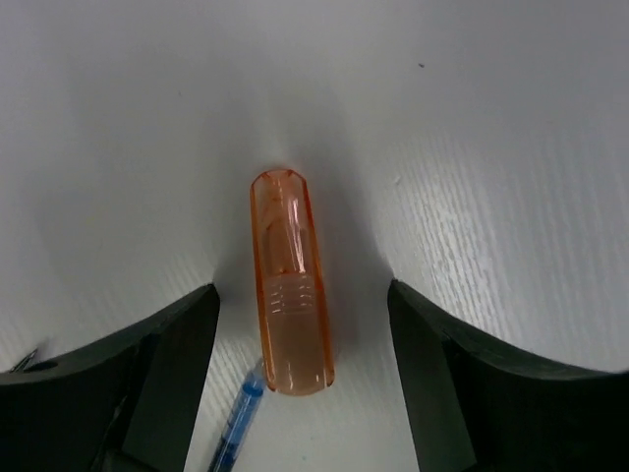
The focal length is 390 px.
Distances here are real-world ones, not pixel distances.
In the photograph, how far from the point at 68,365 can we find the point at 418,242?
0.379 feet

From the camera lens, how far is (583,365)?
0.155 metres

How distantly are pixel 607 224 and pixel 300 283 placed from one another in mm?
117

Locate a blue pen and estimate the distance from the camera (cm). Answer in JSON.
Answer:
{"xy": [236, 425], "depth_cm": 16.1}

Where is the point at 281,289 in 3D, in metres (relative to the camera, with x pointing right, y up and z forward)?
(-0.012, -0.018, 0.138)

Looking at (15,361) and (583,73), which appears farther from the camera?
(15,361)

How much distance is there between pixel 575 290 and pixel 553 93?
0.245 ft

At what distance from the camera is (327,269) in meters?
0.148

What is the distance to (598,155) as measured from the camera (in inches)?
5.51

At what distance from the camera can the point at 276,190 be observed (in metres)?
0.137

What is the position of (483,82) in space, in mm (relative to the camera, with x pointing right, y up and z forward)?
(59, 55, 136)

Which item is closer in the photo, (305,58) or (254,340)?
(305,58)

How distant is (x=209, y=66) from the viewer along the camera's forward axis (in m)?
0.136

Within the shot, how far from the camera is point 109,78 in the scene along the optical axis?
0.137 m

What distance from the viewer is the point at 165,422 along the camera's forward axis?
95 mm

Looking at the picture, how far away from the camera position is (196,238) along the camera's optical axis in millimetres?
148

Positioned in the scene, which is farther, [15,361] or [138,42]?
[15,361]

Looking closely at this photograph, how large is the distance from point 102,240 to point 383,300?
111 mm
